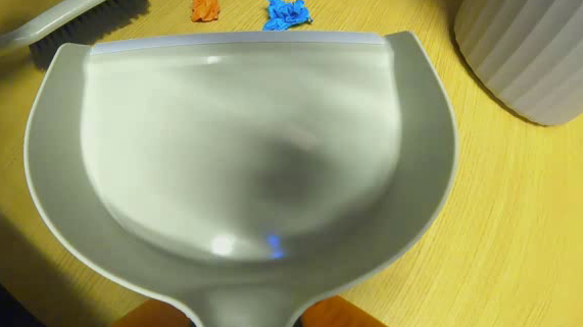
<question>What's the distance to the broom at pixel 38,32 from the camera position in cm? Format: JSON</question>
<answer>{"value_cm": 20}</answer>
<question>Please give distance of the grey dustpan at pixel 242,150 from the broom at pixel 38,32. In cm, please. Format: JSON</question>
<answer>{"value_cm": 23}</answer>
<question>Find the distance between the point at 441,34 and the camera. In cm, please. Format: JSON</question>
<answer>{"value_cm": 31}</answer>
